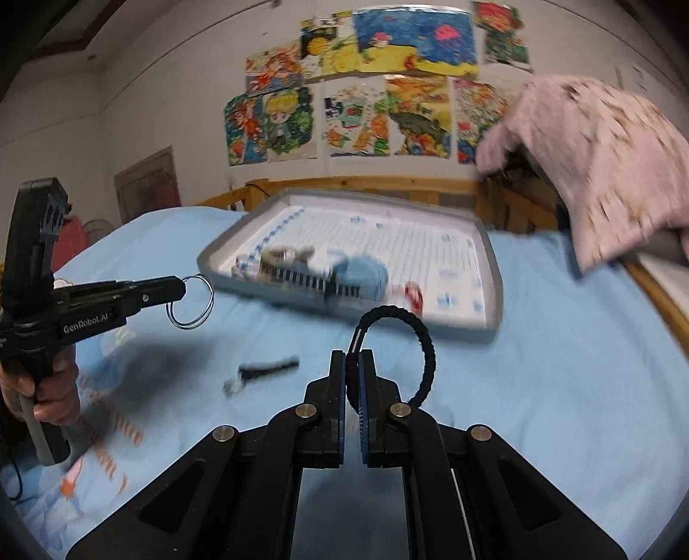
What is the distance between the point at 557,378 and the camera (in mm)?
152

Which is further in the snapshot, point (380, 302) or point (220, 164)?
point (220, 164)

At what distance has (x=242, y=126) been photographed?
105.6cm

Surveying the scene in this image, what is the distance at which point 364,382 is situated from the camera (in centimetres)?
9.6

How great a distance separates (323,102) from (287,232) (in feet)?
2.944

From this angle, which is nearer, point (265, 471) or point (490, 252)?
point (265, 471)

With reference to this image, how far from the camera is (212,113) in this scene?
104.5 cm

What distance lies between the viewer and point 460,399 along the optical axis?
169 millimetres

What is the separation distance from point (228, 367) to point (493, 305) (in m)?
0.273

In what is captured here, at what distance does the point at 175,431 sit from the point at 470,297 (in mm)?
325

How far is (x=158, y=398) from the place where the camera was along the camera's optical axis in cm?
18.9

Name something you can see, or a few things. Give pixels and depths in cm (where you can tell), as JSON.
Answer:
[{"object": "tray", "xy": [495, 275], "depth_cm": 26.9}, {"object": "bangles", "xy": [191, 301]}, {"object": "black braided bracelet", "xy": [424, 344]}, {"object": "pink cloth", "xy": [603, 163]}]

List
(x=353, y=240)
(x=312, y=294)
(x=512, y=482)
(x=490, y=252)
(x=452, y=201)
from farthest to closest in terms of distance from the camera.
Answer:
1. (x=452, y=201)
2. (x=353, y=240)
3. (x=490, y=252)
4. (x=312, y=294)
5. (x=512, y=482)

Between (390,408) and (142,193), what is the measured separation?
218.3 cm

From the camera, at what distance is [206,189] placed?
1.288 meters

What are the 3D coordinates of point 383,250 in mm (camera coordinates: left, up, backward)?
(-50, 53, -350)

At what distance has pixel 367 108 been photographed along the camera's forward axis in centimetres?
90.0

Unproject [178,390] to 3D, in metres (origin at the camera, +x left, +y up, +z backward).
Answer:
(0.160, -0.094, -0.202)
